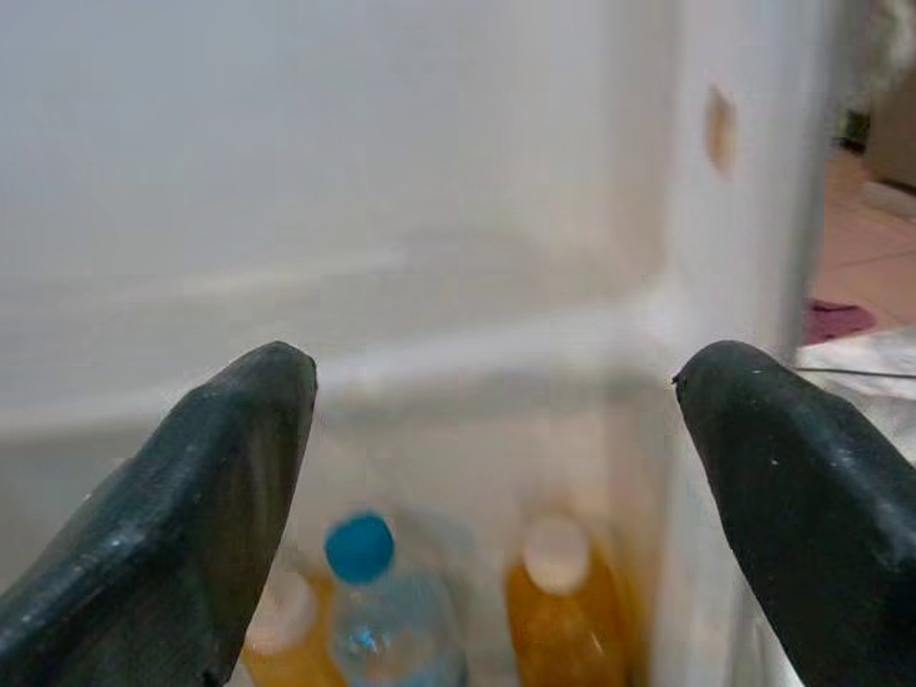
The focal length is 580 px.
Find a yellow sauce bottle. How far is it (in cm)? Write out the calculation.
Location: (567, 614)
Edge pixels: (509, 609), (620, 598)
Span in pixels = √((620 − 509)² + (609 − 598)²) = 112 px
Actual span ≈ 5.2 cm
Depth = focal length × actual span ÷ span in pixels = 580 × 5.2 ÷ 112 = 26.9 cm
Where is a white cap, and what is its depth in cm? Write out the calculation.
Location: (558, 550)
Edge pixels: (556, 517), (556, 594)
Span in pixels = 594 − 517 = 77 px
Actual span ≈ 3.7 cm
Depth = focal length × actual span ÷ span in pixels = 580 × 3.7 ÷ 77 = 27.9 cm
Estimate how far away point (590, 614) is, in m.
0.263
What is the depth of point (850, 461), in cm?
6.3
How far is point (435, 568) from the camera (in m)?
0.274
